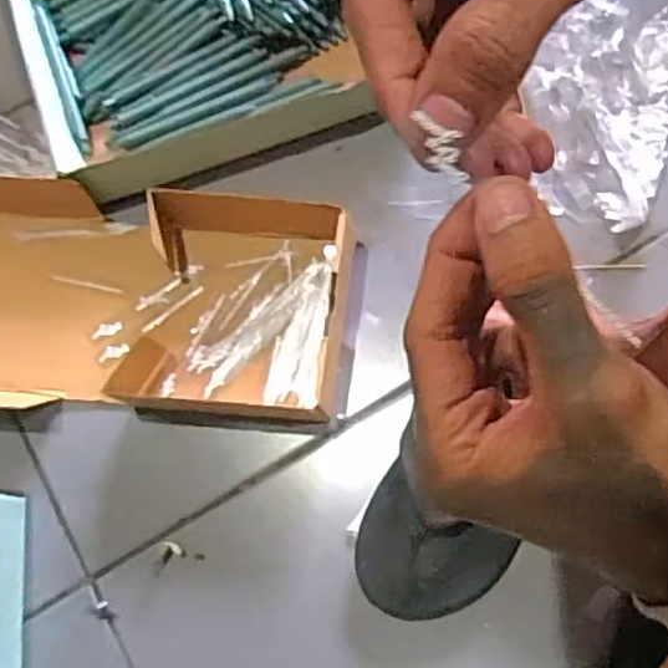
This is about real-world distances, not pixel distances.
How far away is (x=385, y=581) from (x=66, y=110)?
1.554ft

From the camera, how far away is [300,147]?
65.0 centimetres

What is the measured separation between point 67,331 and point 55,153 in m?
0.157

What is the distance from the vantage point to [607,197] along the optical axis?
56.9 centimetres

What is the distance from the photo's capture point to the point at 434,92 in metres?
0.195

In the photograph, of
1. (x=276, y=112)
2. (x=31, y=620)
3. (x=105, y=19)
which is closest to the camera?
(x=31, y=620)

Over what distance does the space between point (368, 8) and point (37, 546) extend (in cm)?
50.4

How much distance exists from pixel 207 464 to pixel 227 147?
0.260 metres

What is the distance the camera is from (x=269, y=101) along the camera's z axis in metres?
0.656

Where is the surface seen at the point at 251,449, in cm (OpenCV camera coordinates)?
(-5.8, 8.8, 57.6)

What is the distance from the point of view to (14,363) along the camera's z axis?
62.8 cm

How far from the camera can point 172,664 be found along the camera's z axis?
55.0 centimetres

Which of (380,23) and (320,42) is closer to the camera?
(380,23)

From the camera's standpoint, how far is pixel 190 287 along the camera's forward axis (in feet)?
2.065

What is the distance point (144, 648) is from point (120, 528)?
0.287 ft

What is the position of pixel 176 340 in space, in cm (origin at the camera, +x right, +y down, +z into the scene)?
(-11.9, 0.6, 61.7)

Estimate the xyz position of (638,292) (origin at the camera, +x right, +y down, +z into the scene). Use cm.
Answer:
(24.5, -3.3, 55.8)

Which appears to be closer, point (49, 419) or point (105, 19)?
point (49, 419)

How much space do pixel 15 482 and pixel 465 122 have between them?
0.518 m

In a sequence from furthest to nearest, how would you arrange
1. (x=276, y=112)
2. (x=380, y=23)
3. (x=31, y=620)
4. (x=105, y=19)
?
(x=105, y=19) > (x=276, y=112) > (x=31, y=620) > (x=380, y=23)

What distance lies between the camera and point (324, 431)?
57.5 centimetres

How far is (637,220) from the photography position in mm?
559
